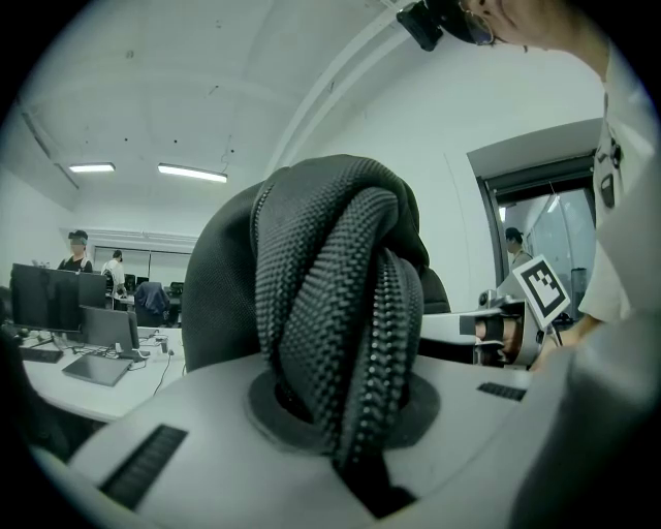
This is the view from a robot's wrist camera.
more distant of pixel <301, 157> / pixel <290, 278>: pixel <301, 157>
depth to pixel <245, 174>: 251.8cm
pixel <403, 170> vs pixel <455, 245> nearer camera: pixel <455, 245>
straight-line distance pixel <449, 284> to pixel <245, 174>: 342.2cm
depth of pixel <216, 287>: 8.9cm
viewer distance to pixel <449, 284>: 58.5cm
